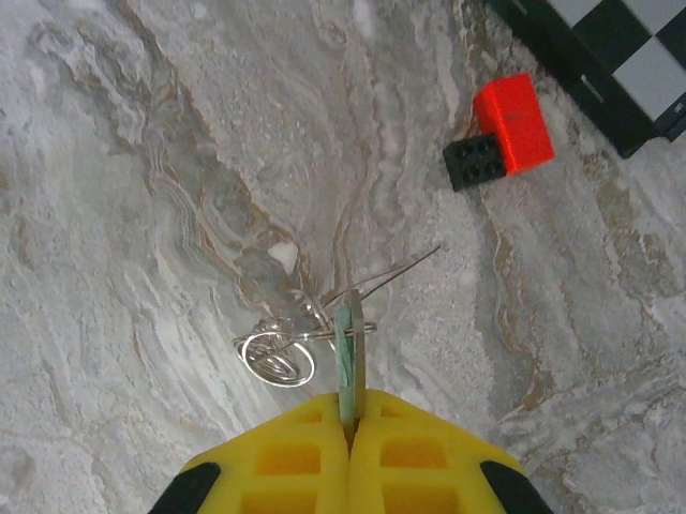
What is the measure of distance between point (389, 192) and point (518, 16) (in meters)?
0.151

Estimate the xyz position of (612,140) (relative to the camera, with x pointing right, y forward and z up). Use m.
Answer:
(0.195, 0.301, 0.085)

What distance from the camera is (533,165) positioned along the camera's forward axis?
0.276 m

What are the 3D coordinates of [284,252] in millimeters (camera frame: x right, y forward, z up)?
(-40, 282, 4)

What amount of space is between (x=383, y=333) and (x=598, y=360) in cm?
15.8

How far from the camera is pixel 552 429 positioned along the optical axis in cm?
29.1

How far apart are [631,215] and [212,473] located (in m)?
0.342

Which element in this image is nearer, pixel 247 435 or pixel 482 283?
pixel 247 435

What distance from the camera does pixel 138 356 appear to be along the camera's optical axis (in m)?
0.271

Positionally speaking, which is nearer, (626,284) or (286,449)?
(286,449)

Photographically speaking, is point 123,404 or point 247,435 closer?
point 247,435

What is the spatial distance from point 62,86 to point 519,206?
32.3cm

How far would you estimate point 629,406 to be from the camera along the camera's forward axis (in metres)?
0.297

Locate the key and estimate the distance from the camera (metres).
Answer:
(346, 353), 0.072 metres

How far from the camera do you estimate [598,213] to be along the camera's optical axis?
0.303 metres

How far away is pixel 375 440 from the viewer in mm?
70

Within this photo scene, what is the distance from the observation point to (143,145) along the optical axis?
0.278 m

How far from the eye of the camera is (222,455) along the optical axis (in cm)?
6.7
